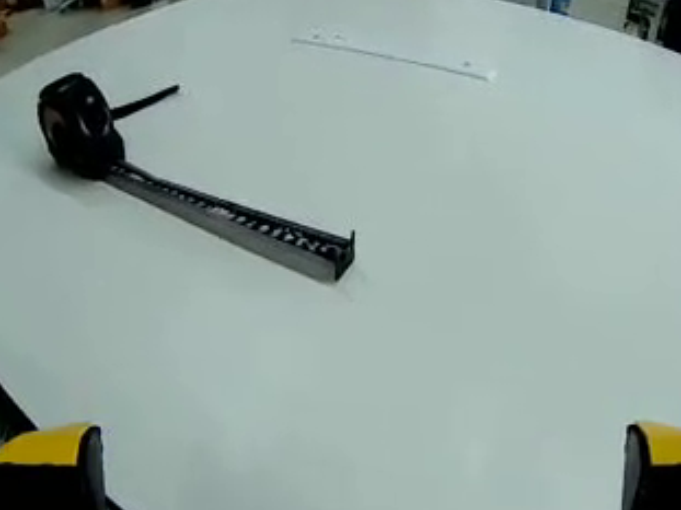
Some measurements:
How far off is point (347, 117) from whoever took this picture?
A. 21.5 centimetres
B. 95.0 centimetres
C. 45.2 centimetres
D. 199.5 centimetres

C.

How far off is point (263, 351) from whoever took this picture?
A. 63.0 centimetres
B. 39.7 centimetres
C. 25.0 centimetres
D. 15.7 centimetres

C.

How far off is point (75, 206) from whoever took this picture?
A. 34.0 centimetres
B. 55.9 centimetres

A.

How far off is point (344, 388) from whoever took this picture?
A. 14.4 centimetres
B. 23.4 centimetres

B.

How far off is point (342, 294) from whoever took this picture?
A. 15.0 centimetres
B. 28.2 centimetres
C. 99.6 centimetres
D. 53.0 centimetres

B.

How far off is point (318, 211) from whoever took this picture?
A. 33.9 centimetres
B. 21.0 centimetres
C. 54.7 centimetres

A.

